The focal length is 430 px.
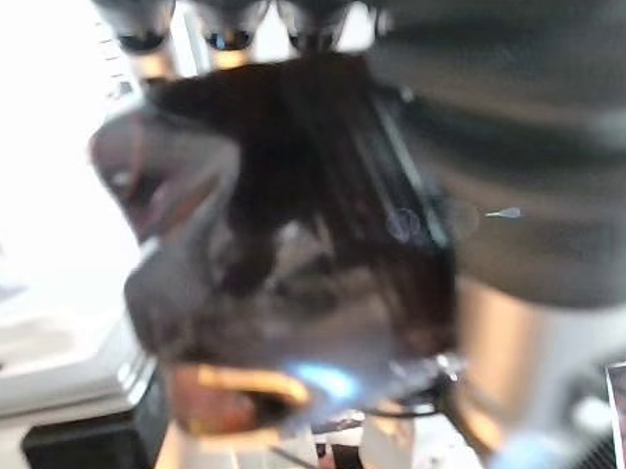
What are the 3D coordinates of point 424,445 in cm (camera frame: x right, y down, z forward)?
(5.1, 9.8, 20.0)

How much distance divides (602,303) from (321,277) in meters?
0.047

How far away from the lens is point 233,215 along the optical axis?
0.093 m

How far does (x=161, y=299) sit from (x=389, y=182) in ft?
0.184

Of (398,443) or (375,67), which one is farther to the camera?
(398,443)

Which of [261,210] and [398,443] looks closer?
[261,210]

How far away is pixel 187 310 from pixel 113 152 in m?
0.041

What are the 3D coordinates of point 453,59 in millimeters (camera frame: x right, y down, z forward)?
(16, -21, 54)

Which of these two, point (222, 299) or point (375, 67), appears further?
point (222, 299)

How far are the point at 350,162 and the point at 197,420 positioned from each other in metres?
0.068

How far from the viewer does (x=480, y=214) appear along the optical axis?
0.065 metres

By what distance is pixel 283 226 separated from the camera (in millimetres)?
91

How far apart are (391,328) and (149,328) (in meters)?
0.054

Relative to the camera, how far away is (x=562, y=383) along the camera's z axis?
3.00 inches

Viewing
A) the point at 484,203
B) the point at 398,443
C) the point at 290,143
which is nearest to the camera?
the point at 484,203

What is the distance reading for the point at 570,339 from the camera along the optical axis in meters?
0.070

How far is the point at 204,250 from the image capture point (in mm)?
94

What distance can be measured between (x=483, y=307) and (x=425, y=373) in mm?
23

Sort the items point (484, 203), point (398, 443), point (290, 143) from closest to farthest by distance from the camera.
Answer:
point (484, 203)
point (290, 143)
point (398, 443)

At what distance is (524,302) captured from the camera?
0.069m

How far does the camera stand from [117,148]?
101mm

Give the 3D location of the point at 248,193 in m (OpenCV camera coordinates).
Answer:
(-0.014, -0.009, 0.092)

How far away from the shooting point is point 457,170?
2.48 inches
